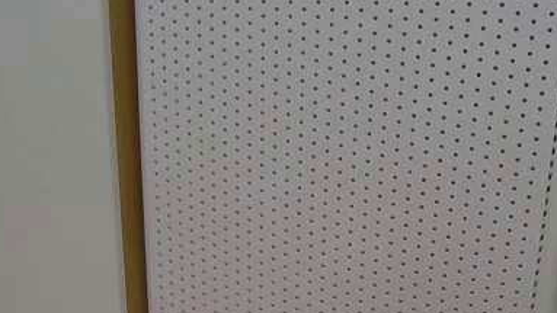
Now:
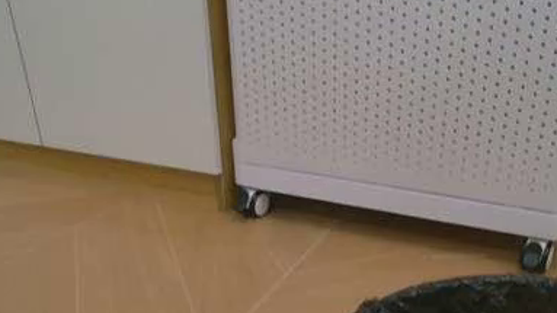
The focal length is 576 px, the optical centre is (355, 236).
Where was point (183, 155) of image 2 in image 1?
out of view
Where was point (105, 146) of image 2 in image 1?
out of view
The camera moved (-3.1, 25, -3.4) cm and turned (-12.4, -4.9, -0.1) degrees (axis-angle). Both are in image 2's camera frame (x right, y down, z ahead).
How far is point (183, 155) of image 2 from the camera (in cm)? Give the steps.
In image 1: out of view, so can't triangulate
Estimated depth ≈ 100.6 cm
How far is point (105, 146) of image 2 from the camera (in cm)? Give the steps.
In image 1: out of view, so can't triangulate
Estimated depth ≈ 105.9 cm
